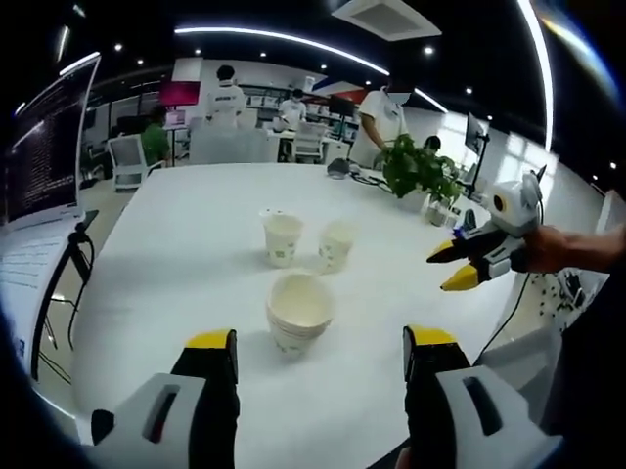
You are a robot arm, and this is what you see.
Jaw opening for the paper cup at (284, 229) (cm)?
Around 6.0 centimeters, I'd say.

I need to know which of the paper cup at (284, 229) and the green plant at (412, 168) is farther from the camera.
the green plant

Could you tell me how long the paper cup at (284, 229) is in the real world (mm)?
around 105 millimeters

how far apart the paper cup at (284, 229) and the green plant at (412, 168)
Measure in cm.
Roughly 58.1 centimeters in a straight line.

